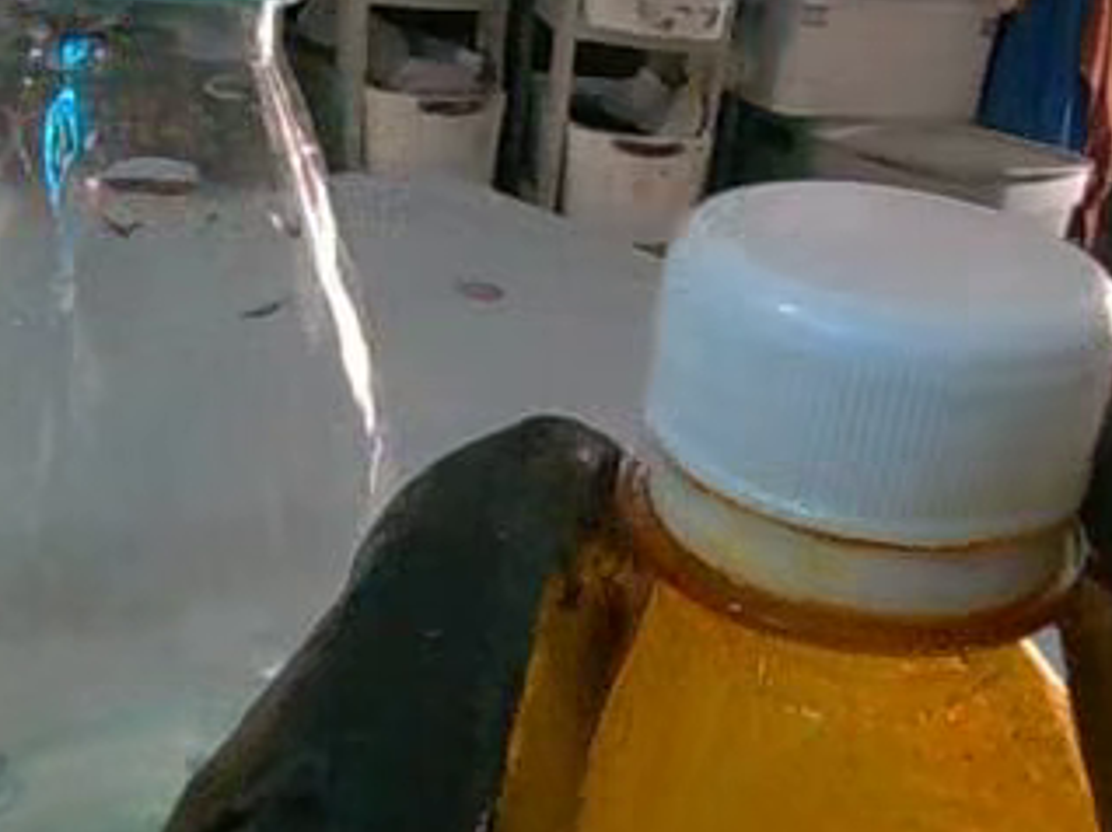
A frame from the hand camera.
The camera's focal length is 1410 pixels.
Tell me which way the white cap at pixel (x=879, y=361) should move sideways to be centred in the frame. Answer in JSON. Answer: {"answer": "left"}
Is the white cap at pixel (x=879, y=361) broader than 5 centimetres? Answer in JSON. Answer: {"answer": false}
